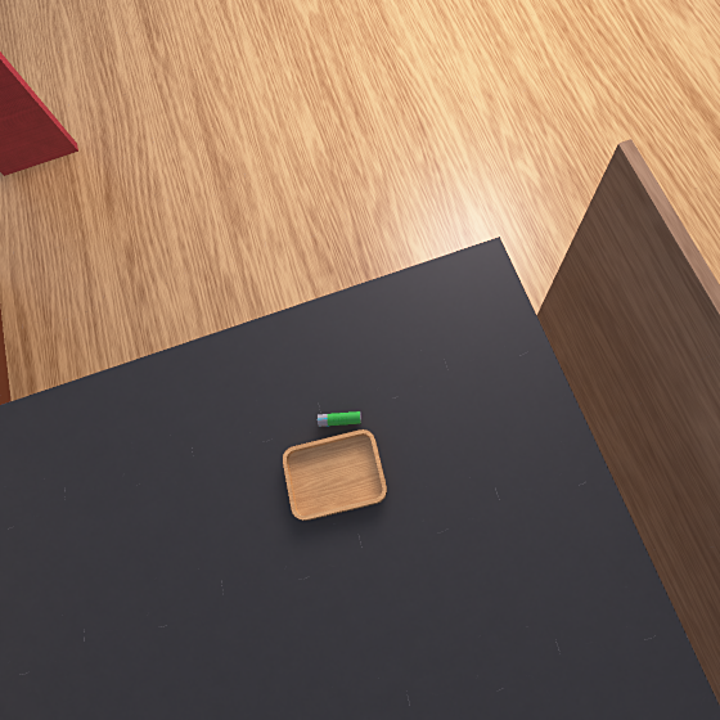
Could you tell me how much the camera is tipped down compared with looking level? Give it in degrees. 70
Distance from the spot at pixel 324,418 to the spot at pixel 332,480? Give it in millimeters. 92
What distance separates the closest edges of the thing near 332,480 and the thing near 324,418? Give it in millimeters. 11
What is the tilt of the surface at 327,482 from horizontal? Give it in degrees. 0
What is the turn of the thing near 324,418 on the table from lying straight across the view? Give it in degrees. 3
